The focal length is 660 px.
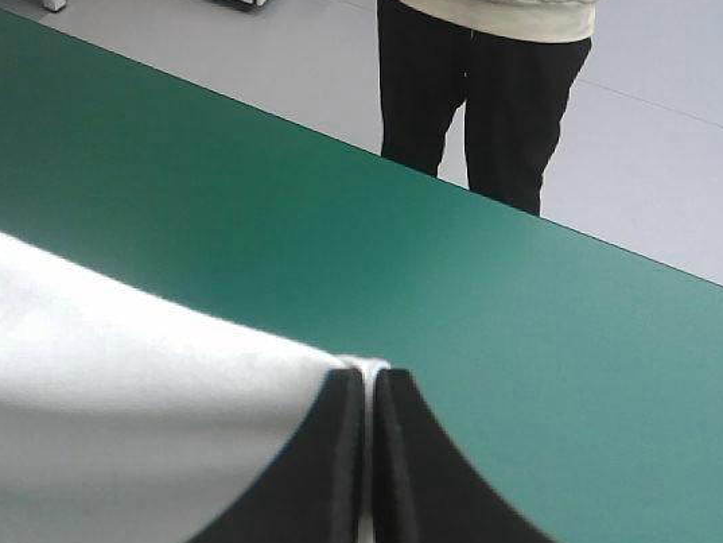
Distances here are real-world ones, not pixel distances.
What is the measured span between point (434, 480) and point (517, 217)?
2.343 ft

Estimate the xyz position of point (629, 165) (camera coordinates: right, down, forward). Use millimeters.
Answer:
(739, -295, 1837)

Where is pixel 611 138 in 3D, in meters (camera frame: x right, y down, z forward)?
(0.716, -0.382, 1.899)

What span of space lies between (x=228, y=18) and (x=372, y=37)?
0.47 meters

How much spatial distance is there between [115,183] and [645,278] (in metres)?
0.59

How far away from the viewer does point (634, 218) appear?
1.71 meters

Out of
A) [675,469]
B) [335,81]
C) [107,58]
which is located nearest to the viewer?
[675,469]

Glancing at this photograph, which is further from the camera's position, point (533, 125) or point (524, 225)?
point (533, 125)

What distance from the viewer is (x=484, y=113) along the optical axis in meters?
1.06

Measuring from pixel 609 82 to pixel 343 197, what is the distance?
63.20 inches

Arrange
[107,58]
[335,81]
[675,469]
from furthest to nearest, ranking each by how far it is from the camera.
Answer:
[335,81], [107,58], [675,469]

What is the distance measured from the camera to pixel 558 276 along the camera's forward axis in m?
0.72

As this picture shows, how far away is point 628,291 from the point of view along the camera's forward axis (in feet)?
2.36

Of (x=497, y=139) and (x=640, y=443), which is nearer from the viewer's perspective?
(x=640, y=443)

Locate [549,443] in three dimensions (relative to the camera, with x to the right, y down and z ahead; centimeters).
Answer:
(16.6, 15.1, 59.7)

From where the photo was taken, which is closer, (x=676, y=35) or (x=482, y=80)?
(x=482, y=80)

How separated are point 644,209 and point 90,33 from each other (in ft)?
5.41

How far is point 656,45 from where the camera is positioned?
2240 mm

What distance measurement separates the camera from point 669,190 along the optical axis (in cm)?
178.8

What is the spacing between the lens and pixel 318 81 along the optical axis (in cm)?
195.1

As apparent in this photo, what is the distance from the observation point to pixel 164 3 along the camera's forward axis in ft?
6.91

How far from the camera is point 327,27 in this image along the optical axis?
2.14 metres

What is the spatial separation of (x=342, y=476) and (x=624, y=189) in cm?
184.3
